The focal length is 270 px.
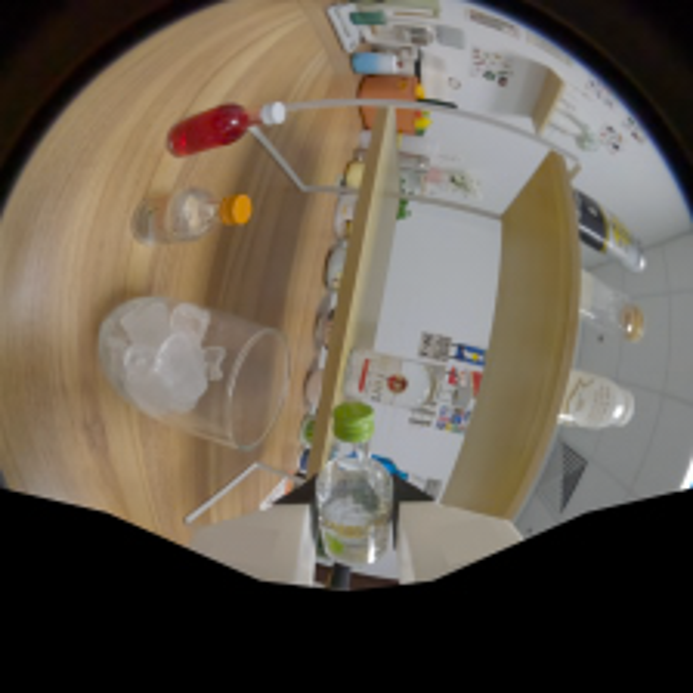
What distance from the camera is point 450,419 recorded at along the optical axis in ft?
6.349

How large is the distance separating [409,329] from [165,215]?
1919 mm

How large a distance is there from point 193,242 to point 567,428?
102.31 inches

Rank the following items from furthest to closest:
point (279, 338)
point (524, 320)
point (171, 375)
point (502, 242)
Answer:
point (502, 242) → point (524, 320) → point (279, 338) → point (171, 375)

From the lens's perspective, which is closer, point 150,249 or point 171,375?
point 171,375

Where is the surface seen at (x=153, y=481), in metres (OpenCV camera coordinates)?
(-0.191, 0.131, 0.190)

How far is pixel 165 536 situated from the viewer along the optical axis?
7.65 inches

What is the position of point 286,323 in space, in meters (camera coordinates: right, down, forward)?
(-0.104, -0.043, 0.455)

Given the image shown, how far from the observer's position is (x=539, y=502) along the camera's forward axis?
1.626 metres

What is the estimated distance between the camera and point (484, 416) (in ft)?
0.953

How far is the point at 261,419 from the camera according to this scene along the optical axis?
0.143 m

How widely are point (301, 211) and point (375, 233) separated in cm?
25.4

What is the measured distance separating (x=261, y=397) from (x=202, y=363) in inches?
2.24

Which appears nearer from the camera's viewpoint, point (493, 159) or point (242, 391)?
point (242, 391)

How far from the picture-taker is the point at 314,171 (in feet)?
1.315

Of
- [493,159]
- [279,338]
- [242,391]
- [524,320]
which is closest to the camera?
[279,338]

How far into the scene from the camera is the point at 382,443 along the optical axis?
2.045 m

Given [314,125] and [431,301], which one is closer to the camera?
[314,125]

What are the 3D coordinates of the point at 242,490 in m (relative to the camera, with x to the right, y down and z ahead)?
(-0.177, 0.242, 0.390)

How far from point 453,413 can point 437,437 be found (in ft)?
0.762

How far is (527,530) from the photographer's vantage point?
1586mm

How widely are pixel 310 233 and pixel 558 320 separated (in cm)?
42.6

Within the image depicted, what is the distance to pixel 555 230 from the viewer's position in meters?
0.163
